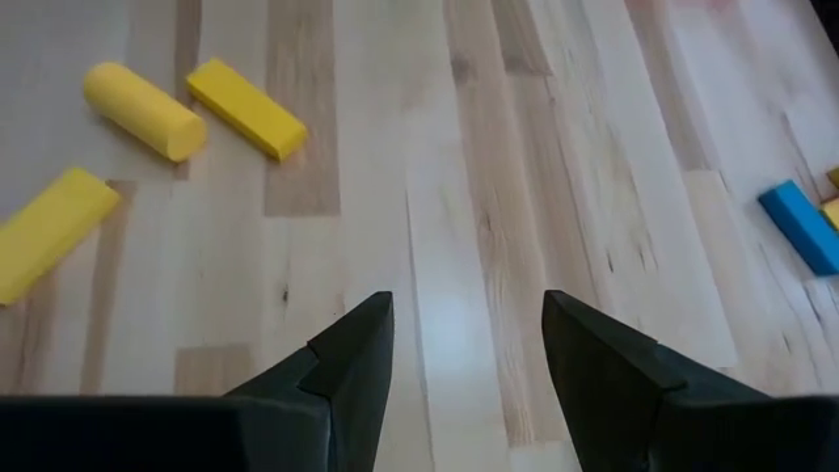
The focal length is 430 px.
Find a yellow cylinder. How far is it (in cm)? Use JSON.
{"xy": [121, 93], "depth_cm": 23.6}
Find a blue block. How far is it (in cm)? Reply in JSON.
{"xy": [796, 216], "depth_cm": 32.2}
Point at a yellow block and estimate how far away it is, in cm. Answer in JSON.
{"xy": [50, 224], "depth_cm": 21.9}
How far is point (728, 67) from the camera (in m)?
0.39
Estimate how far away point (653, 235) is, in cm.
30.8
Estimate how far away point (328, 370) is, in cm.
6.6
